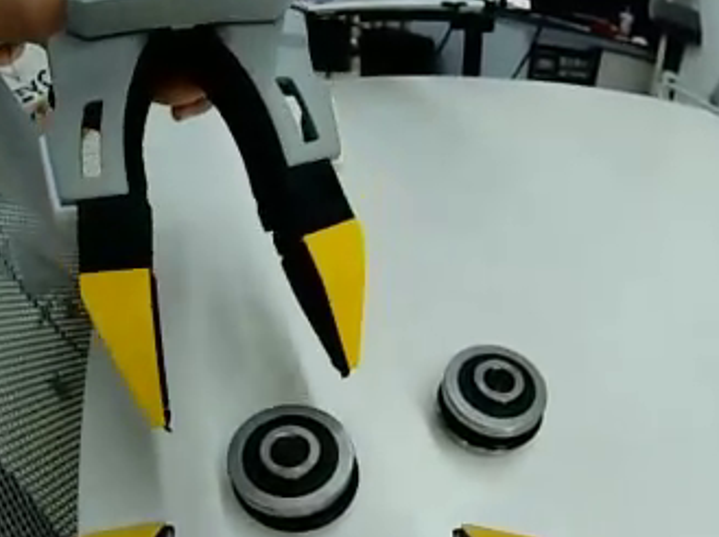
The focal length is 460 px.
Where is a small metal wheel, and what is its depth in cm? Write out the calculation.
Position in the image: (291, 463)
Endpoints: (228, 469), (357, 469)
Apparent size = 357 − 228 = 129 px
Actual size ≈ 4.2 cm
Distance from the camera = focal length × actual size ÷ apparent size = 460 × 4.2 ÷ 129 = 15.0 cm
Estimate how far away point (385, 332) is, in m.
0.211
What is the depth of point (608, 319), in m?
0.214
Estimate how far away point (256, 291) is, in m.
0.236
